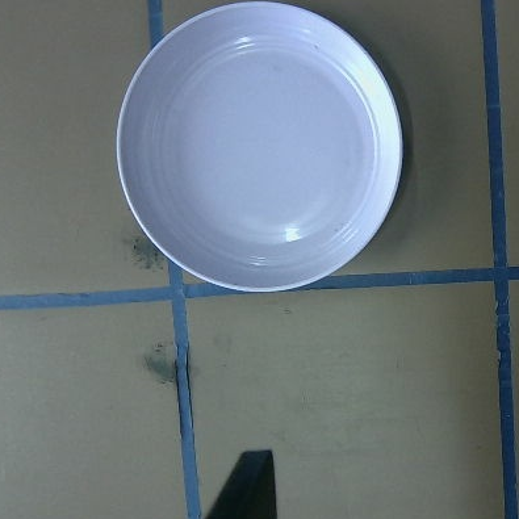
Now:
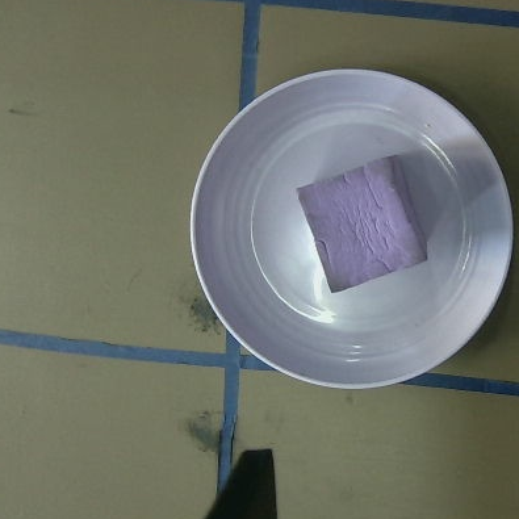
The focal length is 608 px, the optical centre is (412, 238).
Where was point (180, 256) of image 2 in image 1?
[118, 203]
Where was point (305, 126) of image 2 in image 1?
[210, 65]
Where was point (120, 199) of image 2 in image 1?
[59, 159]
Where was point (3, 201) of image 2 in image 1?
out of view
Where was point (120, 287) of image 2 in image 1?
[68, 239]
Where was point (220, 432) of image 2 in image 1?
[175, 363]
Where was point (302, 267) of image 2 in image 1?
[227, 193]
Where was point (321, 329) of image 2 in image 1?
[250, 246]
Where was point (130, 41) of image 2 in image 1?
[52, 20]
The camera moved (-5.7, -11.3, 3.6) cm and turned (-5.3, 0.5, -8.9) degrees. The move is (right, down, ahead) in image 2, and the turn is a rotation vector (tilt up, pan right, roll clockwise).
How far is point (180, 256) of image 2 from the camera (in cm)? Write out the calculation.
In image 1: (118, 203)
Lens distortion: small
Corrected for the turn = (118, 203) rotated by (5.3, -0.5, 8.9) degrees = (121, 100)
Parallax in y = 100 - 256 = -156 px
Pixels from centre = 100 - 238 = -138 px
Depth = (focal length * move down - pixels from centre * move ahead) / parallax = (608 * (-11.3) - (-138) * 3.6) / (-156) = (-6870.4 - (-496.8)) / (-156) = -6373.6 / (-156) = 40.9 cm
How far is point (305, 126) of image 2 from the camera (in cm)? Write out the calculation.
In image 1: (210, 65)
Lens distortion: small
Corrected for the turn = (210, 65) rotated by (5.3, -0.5, 8.9) degrees = (232, -29)
Parallax in y = -29 - 126 = -155 px
Pixels from centre = -29 - 238 = -267 px
Depth = (focal length * move down - pixels from centre * move ahead) / parallax = (608 * (-11.3) - (-267) * 3.6) / (-155) = (-6870.4 - (-961.2)) / (-155) = -5909.2 / (-155) = 38.1 cm
